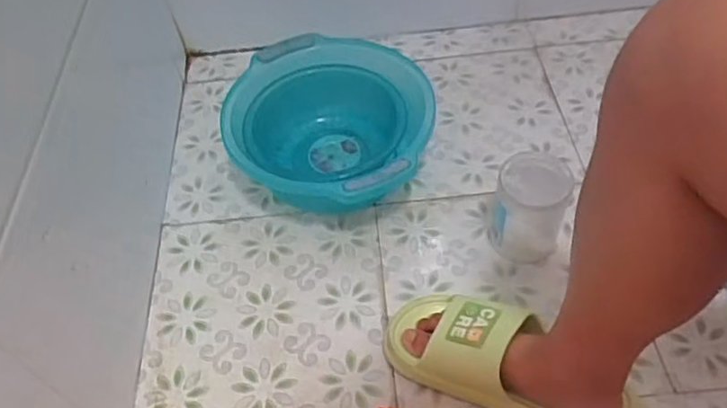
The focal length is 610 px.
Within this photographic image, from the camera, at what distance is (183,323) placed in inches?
30.72

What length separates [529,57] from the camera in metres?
1.058

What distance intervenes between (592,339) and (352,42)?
62.7 cm

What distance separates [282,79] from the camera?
0.949 metres

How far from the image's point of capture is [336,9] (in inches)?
49.47

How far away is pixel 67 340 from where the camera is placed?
718 mm

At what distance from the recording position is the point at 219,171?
947 millimetres

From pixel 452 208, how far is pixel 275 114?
0.311 m

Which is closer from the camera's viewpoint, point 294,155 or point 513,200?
point 513,200

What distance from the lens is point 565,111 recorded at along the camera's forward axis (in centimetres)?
97.1

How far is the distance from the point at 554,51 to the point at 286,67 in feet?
1.540

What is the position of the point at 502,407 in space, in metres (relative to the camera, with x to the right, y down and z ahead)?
(0.151, 0.221, 0.664)

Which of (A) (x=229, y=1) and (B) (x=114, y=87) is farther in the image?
(A) (x=229, y=1)

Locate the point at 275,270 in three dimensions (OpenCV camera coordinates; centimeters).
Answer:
(-11.8, 8.9, 81.9)

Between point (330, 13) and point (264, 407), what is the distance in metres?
0.862

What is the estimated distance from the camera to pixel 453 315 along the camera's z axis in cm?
68.0

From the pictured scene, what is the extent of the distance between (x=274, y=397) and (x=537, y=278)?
1.159 feet

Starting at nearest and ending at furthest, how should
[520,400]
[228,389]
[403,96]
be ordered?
[520,400], [228,389], [403,96]

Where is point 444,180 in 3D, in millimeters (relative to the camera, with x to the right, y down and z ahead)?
(118, -35, 892)

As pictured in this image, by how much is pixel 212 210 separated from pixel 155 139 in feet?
0.558

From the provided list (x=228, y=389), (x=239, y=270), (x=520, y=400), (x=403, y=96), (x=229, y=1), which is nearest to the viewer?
(x=520, y=400)

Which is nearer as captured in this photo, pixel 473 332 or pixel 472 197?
pixel 473 332

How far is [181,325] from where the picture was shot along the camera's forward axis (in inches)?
30.62
